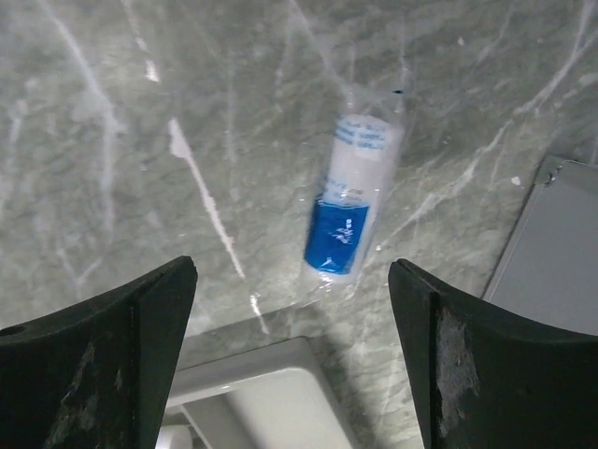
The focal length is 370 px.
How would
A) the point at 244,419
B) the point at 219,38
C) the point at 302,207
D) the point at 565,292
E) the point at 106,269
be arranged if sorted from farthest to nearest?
1. the point at 244,419
2. the point at 106,269
3. the point at 302,207
4. the point at 219,38
5. the point at 565,292

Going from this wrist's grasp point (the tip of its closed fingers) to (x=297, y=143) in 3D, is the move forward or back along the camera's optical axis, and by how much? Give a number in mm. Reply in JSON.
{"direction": "forward", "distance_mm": 43}

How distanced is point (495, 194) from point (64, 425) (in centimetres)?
19.8

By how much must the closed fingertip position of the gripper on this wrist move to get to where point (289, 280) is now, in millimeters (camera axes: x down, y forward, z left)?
(18, 74, 7)

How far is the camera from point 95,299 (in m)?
0.10

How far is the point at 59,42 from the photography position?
0.18 metres

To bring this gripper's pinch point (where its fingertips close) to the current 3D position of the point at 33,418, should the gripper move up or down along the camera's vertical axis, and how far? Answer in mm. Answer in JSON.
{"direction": "down", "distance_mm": 17}

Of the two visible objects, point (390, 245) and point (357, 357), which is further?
point (357, 357)

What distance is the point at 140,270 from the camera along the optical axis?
0.23 metres

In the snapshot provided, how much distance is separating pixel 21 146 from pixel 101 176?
4.8cm

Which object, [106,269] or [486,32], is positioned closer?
[486,32]

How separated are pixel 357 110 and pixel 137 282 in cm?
12.9

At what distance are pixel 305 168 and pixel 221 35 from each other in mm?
77

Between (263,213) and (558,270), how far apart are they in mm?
146

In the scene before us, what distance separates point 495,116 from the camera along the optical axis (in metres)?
0.18

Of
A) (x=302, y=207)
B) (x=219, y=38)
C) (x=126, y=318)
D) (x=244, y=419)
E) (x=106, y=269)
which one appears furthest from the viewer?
(x=244, y=419)

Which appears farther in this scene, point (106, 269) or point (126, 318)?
point (106, 269)

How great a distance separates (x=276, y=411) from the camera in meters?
0.27

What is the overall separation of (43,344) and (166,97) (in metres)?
0.16

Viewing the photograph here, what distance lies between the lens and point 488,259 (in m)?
0.21

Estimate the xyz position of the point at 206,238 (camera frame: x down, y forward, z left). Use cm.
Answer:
(1.0, 21.8, 5.9)

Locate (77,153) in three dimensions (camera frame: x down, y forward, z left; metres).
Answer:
(-0.038, 0.206, 0.129)

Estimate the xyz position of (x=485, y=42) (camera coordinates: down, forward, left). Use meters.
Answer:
(-0.082, 0.167, -0.083)

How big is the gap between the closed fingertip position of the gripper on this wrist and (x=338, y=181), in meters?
0.04

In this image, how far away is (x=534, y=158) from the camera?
0.18 meters

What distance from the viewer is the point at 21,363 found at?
0.184ft

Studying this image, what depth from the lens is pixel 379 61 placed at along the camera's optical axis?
0.17 metres
